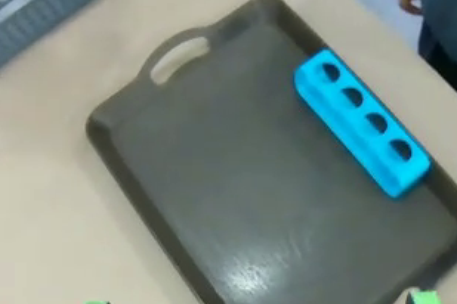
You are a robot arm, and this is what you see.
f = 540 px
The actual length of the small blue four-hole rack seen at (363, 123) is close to 17.5 centimetres.
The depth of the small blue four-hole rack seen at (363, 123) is 55.4 centimetres.
